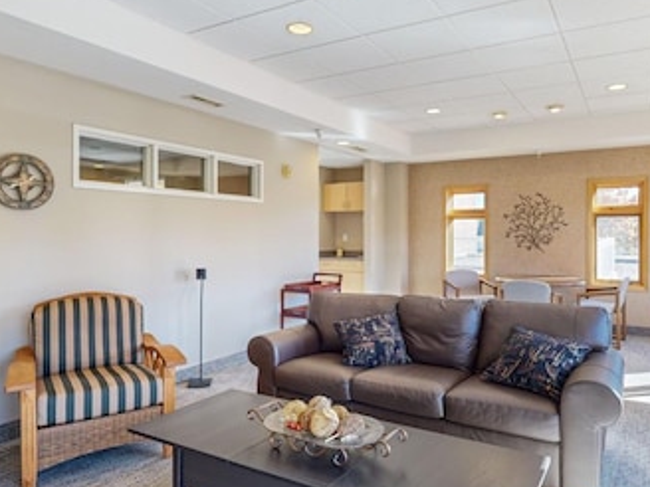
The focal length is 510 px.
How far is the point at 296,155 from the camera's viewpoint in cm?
596

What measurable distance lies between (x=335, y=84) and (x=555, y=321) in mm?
2853

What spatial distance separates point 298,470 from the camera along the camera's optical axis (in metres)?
1.92

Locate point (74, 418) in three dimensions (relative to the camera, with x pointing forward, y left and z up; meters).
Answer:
(2.91, 1.32, -0.93)

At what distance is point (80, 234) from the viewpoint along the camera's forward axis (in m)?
3.95

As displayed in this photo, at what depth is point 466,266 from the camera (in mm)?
7488

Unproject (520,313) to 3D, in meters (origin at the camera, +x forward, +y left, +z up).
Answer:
(3.11, -1.23, -0.44)

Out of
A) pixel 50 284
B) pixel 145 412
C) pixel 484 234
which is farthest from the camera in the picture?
pixel 484 234

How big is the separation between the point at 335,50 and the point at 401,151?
10.0ft

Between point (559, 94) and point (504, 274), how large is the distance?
292 centimetres

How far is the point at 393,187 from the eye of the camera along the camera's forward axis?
26.0ft

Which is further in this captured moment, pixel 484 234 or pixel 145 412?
pixel 484 234

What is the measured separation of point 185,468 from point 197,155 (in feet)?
10.5

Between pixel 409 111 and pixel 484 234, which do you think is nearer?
pixel 409 111

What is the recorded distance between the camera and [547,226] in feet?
21.6

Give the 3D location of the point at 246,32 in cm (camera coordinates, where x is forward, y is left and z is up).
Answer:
(355, 52, 145)

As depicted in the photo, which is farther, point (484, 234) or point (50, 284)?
point (484, 234)

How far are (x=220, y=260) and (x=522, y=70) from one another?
3.24 m

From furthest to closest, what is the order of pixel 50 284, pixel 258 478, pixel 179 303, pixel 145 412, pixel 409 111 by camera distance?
pixel 409 111, pixel 179 303, pixel 50 284, pixel 145 412, pixel 258 478

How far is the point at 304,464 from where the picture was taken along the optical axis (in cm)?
196

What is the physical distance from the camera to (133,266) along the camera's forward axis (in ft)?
14.2

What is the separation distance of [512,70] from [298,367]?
2.92m

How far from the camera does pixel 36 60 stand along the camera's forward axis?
350 centimetres
